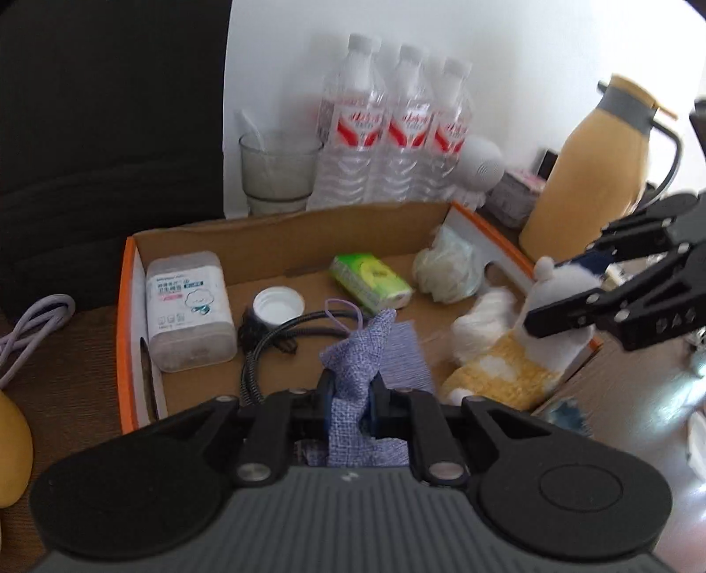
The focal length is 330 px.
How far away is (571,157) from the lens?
340mm

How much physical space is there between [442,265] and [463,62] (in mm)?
256

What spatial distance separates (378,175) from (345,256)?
12.1 centimetres

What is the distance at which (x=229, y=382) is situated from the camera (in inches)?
8.73

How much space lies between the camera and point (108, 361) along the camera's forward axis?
20.7 cm

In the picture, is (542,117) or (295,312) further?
(542,117)

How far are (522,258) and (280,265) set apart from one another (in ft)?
0.764

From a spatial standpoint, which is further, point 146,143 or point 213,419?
point 146,143

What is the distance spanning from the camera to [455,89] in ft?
1.071

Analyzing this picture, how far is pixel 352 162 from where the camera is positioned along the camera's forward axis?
0.330 meters

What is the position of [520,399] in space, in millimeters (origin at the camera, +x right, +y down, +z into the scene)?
(105, 65, 178)

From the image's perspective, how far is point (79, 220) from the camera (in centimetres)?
19.0

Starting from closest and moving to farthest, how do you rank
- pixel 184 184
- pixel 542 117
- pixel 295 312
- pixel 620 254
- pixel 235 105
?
pixel 620 254 < pixel 184 184 < pixel 295 312 < pixel 235 105 < pixel 542 117

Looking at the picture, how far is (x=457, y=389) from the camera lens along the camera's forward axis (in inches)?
7.51

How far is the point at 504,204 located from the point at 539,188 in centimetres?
7.0

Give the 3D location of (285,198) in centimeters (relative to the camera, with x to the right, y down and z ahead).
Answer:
(-6.4, -9.4, 30.7)

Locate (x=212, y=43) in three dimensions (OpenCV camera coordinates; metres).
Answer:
(-0.090, -0.162, 0.152)

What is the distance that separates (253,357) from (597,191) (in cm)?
43.9

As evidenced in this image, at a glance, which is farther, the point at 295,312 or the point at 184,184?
the point at 295,312

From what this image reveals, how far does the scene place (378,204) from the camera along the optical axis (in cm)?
30.5

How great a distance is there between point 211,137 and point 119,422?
0.213 meters

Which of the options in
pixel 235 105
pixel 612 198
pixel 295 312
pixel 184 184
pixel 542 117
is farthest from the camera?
pixel 542 117

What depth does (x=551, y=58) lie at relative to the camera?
364 millimetres
